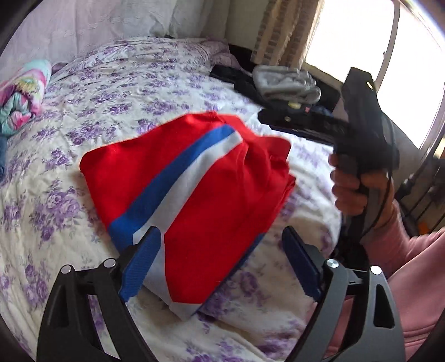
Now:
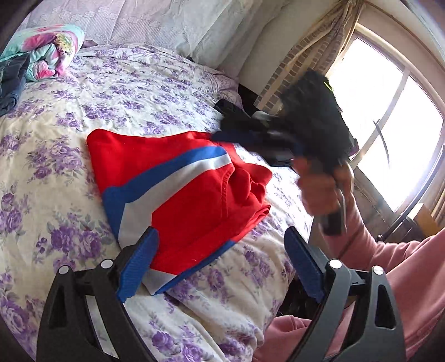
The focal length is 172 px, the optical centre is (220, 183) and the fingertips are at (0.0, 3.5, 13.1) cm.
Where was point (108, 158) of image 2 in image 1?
[105, 183]
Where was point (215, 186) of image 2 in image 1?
[230, 177]
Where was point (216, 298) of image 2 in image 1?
[252, 303]
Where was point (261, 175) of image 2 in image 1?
[279, 148]
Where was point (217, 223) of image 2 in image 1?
[241, 221]
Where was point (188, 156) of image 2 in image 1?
[193, 149]
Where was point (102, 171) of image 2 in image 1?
[102, 202]
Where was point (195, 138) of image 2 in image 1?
[195, 122]
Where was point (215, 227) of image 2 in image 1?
[239, 227]
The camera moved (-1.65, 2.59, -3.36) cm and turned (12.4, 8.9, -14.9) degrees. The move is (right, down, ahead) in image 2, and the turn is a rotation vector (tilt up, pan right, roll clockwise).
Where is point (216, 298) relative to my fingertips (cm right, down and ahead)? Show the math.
Same point in image 1: (252, 303)
Lens distortion: too large to triangulate
Depth ≈ 12.8 cm
Right of the camera ≈ -0.4 cm
Down from the camera ≈ 10.3 cm
Offset = (right, down, depth) - fingertips = (-0.4, 10.3, 12.8) - (0.0, 3.5, 13.1) = (-0.4, 6.8, -0.3) cm
Would closing now pinch that exact spot? no
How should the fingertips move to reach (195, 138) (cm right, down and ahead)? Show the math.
Same point in image 1: (195, 122)
Lens distortion: small
Without the rotation = (195, 122) rotated by (-12.4, -8.9, 14.9) degrees = (181, 153)
Shift in y = 153 - 138 = 15 px
Pixels from centre = 153 - 183 = -30 px
Depth = (focal length · move down - pixels from centre · move ahead) / shift = (172 · 2.59 - (-30) · (-3.36)) / 15 = (445.48 - 100.8) / 15 = 344.68 / 15 = 23.0 cm
Right of the camera ≈ -3.5 cm
Down from the camera ≈ -6.1 cm
Offset = (right, down, depth) - fingertips = (-3.5, -6.1, 23.0) - (0.0, 3.5, 13.1) = (-3.5, -9.6, 9.9) cm
Would closing now pinch that exact spot? no
